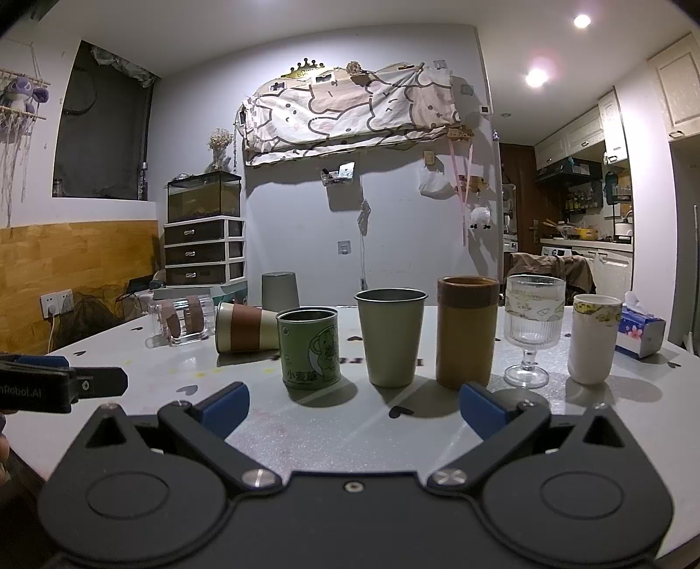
To get to the spot where the tan tumbler at (467, 301) is, the grey-green cup at (307, 331) should go, by the camera's axes, 17.0 cm to the right, 3.2 cm up and 2.9 cm back.
The side of the image the grey-green cup at (307, 331) must move toward to reach the white cup at (596, 313) is the right.
The tissue pack lies, in relation to the tan tumbler, on the right side of it in the image.
